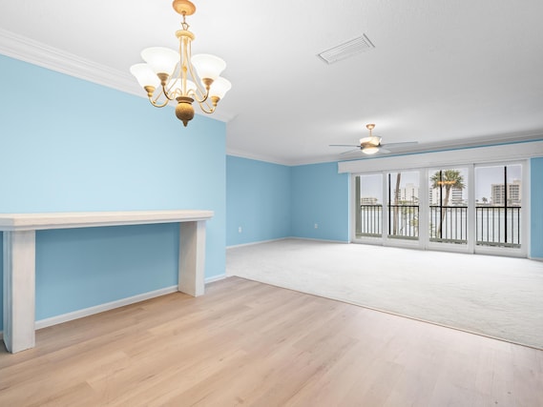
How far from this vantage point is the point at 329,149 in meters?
6.46

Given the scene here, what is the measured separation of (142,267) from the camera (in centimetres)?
291

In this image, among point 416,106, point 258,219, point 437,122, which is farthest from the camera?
point 258,219

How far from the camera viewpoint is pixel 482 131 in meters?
4.78

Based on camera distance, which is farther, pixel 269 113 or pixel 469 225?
pixel 469 225

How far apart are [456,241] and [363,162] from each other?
268 centimetres

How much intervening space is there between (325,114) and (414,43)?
1.84 meters

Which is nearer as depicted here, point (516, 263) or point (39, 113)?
point (39, 113)

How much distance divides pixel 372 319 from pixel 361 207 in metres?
5.10

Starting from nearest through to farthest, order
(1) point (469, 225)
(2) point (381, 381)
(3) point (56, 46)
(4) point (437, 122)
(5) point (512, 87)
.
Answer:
1. (2) point (381, 381)
2. (3) point (56, 46)
3. (5) point (512, 87)
4. (4) point (437, 122)
5. (1) point (469, 225)

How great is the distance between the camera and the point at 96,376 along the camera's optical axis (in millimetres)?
1613

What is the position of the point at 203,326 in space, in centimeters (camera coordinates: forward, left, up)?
(230, 57, -104)

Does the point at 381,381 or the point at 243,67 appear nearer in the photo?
the point at 381,381

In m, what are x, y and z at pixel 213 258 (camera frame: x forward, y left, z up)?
(3.63, 0.78, -0.74)

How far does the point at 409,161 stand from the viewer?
6190mm

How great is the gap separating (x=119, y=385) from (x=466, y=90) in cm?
410

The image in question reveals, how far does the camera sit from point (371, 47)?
2211 millimetres

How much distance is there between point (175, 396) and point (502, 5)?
3029mm

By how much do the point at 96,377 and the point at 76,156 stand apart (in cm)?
184

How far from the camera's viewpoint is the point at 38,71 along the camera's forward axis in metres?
2.25

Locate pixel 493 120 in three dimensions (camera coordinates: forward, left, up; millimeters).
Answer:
(4185, -3381, 1264)

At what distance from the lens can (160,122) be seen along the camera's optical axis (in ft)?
9.98

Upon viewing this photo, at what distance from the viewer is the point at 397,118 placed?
13.5 ft
